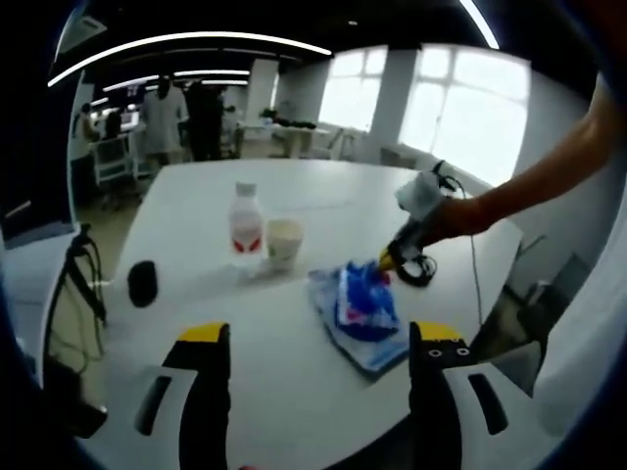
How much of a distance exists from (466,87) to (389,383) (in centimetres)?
301.1

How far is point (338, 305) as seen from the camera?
32.4 centimetres

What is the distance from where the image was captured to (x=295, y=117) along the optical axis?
5.230 m

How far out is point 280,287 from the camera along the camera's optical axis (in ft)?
1.177

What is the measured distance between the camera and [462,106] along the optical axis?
1771 millimetres

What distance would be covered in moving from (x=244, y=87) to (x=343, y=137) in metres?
3.996

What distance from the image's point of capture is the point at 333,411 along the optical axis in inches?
7.53

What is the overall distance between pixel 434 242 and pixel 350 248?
0.715ft

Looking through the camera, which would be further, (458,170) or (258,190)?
(458,170)

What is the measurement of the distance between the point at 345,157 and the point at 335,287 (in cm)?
317.6

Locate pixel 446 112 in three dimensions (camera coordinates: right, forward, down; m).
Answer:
(1.637, 2.002, -1.597)

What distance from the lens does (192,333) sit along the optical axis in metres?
0.083

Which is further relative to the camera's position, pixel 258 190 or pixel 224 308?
pixel 258 190

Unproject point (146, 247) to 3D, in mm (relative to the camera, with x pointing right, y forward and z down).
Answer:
(-394, 349, 28)

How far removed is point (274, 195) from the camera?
0.678 metres

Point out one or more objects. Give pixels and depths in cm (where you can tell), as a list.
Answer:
- white bench (323, 196): 74.4 cm
- pack (359, 311): 31.2 cm
- clear bottle (246, 223)
- upright white paper cup (284, 242): 35.0 cm

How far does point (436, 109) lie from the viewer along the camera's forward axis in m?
2.111

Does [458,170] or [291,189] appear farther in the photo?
[458,170]
